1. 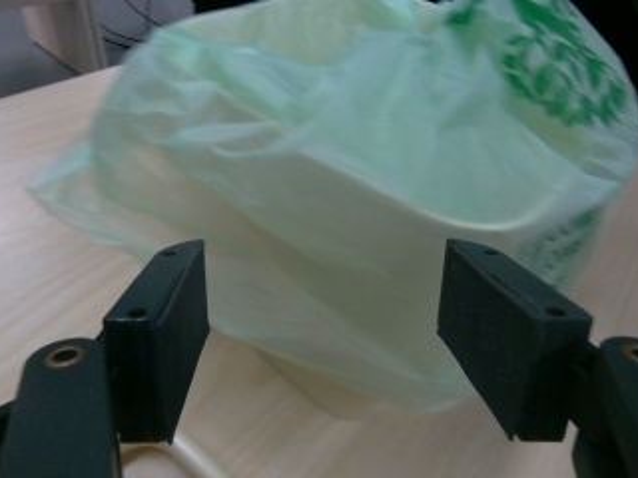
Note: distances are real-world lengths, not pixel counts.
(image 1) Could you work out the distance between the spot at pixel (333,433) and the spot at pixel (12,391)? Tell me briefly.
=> Somewhere around 6.2 inches.
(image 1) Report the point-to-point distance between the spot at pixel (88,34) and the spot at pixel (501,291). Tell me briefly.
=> Around 71.4 inches, point to point.
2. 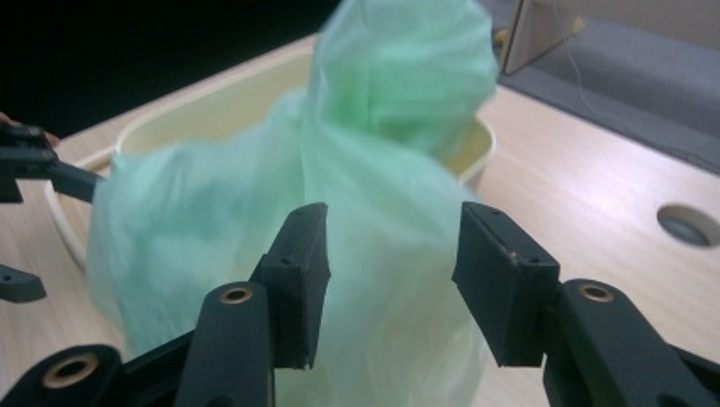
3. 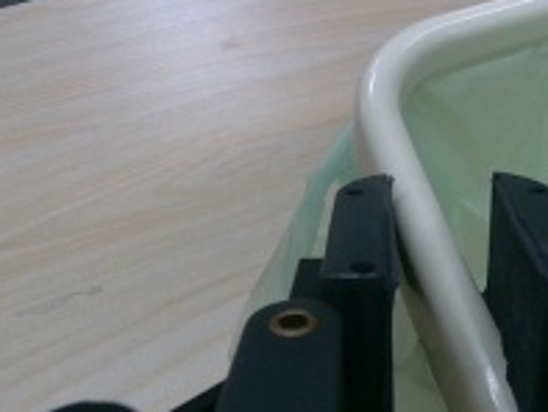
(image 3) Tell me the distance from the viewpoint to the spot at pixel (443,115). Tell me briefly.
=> Looks like 5.1 inches.
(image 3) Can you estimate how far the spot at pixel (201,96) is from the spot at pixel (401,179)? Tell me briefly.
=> About 9.7 inches apart.
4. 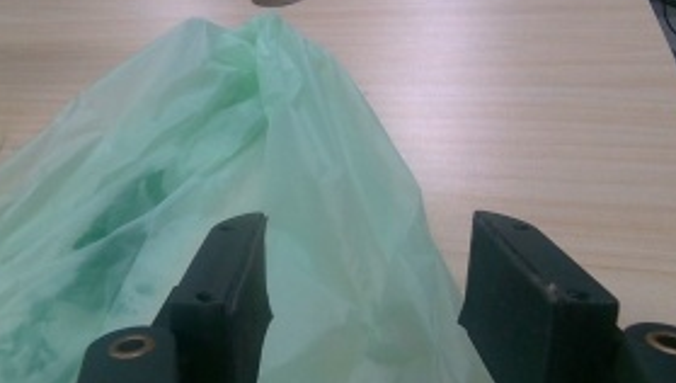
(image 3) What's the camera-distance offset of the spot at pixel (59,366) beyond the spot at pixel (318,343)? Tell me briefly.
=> 7.7 inches farther.
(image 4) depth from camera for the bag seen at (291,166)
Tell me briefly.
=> 8.5 inches.
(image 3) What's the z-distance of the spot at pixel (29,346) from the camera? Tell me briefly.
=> The spot at pixel (29,346) sits about 10.5 inches away.
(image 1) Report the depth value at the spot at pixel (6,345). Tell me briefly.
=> Approximately 8.4 inches.
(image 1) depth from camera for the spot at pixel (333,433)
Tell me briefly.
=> It's about 8.4 inches away.
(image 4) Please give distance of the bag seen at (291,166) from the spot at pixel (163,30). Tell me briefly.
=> 9.5 inches or so.
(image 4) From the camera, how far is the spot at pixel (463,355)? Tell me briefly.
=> It's 5.5 inches away.
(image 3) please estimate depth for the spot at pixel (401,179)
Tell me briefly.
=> Somewhere near 3.8 inches.
